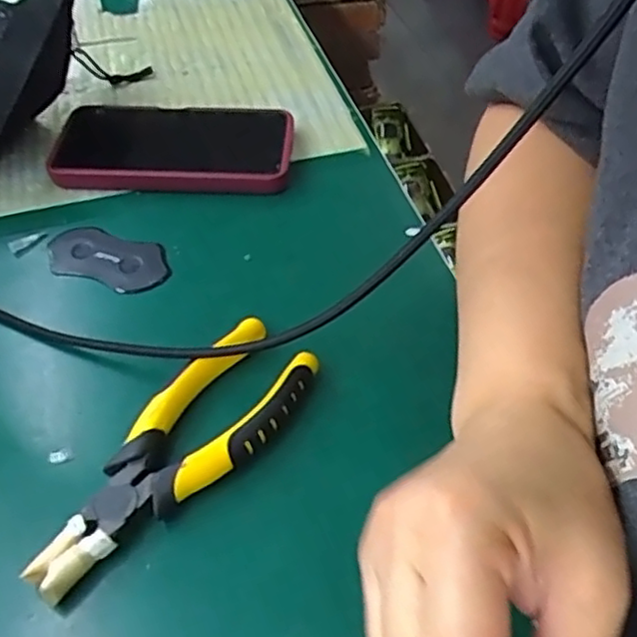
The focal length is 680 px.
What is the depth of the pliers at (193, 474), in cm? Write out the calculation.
Edges: (43, 599), (307, 352)
Real size across the line of sight ~ 17.7 cm
Apparent size = sqrt((307 - 43)**2 + (599 - 352)**2) = 362 px
Depth = focal length * real size / apparent size = 680 * 17.7 / 362 = 33.2 cm
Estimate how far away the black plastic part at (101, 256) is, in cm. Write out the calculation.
Edges: (47, 244), (169, 276)
Real size across the line of sight ~ 7.9 cm
Apparent size = sqrt((169 - 47)**2 + (276 - 244)**2) = 126 px
Depth = focal length * real size / apparent size = 680 * 7.9 / 126 = 42.6 cm
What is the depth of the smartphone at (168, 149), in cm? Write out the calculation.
Edges: (52, 148), (291, 153)
Real size across the line of sight ~ 17.1 cm
Apparent size = sqrt((291 - 52)**2 + (153 - 148)**2) = 239 px
Depth = focal length * real size / apparent size = 680 * 17.1 / 239 = 48.7 cm
